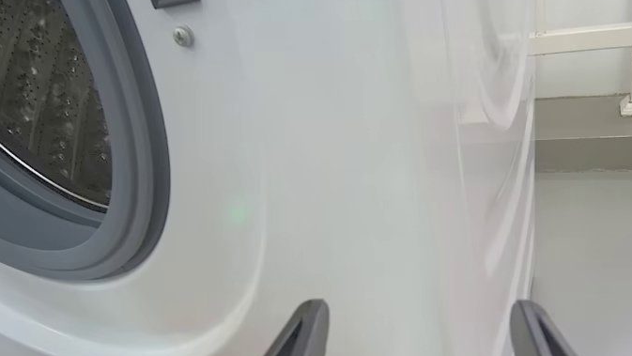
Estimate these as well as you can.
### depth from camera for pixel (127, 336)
Estimated at 37.3 centimetres.

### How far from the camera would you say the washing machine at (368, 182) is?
I'd estimate 18.5 centimetres.

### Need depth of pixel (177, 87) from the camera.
23.2 centimetres or so.

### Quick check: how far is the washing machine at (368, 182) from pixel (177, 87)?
Best guess: 10.2 centimetres.

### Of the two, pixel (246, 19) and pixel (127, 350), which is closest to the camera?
Pretty sure it's pixel (246, 19).

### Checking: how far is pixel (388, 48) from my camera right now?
Somewhere near 16.0 centimetres.

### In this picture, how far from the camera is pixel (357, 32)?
Roughly 16.2 centimetres from the viewpoint.

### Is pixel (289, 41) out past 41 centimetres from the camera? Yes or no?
no

